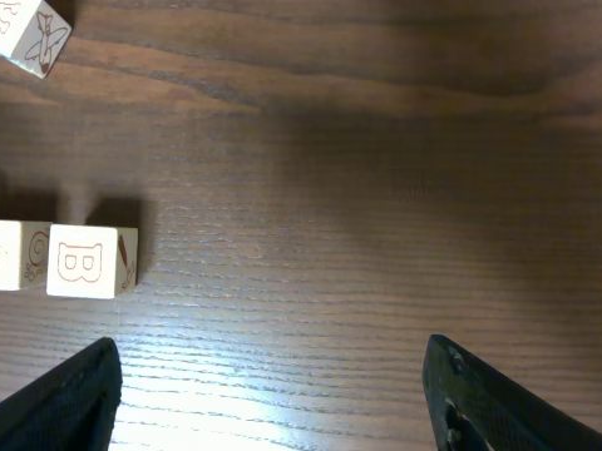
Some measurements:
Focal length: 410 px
Lateral shift needed to align the end effector with the airplane block at pixel column 19, row 26, in inches? A rough figure will do. Answer in a sentence. Answer: The sideways correction needed to align the end effector with the airplane block at pixel column 19, row 26 is 4 inches left.
how far away is the airplane block at pixel column 19, row 26 from the camera in this shot
I need it in inches. A rough figure will do. Answer in a sentence. Answer: The airplane block at pixel column 19, row 26 is at a depth of 7 inches.
